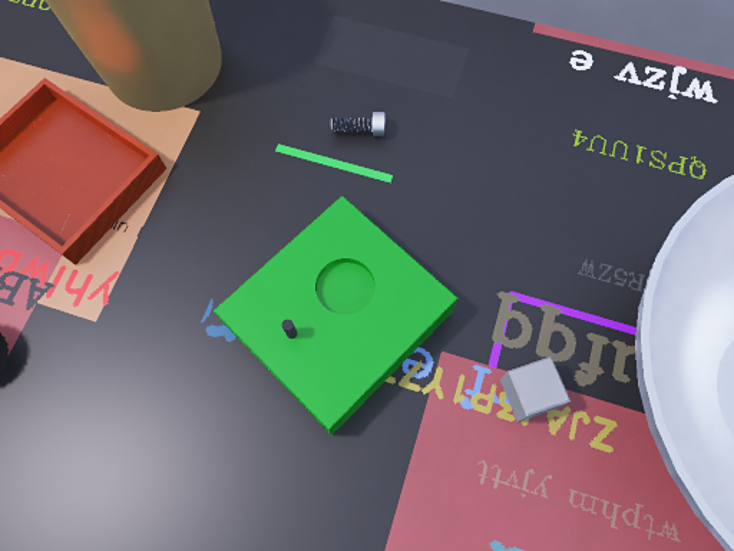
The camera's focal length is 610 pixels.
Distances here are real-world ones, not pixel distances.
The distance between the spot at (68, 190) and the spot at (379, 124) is 162 mm.
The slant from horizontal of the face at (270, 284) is 0 deg.
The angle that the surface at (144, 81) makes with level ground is 87 deg.
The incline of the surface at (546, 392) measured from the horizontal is 0 deg.
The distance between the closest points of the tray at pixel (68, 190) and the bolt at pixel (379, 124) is 87 mm.
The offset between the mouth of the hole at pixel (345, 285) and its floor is 5 mm.
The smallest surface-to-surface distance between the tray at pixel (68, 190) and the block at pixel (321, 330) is 79 mm.
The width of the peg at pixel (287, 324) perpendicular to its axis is 5 mm.
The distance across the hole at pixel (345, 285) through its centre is 27 mm.
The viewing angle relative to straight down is 21 deg.
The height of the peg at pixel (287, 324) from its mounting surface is 14 mm.
